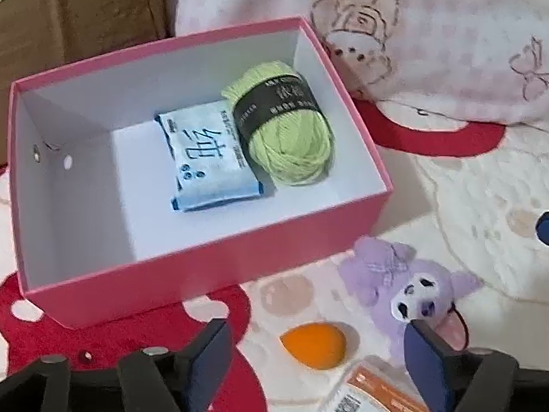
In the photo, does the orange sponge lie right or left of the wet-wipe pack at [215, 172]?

Right

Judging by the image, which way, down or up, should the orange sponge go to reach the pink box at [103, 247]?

Up

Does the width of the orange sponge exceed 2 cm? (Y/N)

Y

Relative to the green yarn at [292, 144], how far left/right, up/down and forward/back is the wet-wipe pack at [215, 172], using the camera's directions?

Left by 7.2 cm, down by 2.4 cm, forward by 1.1 cm

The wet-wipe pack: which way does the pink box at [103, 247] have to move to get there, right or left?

Right

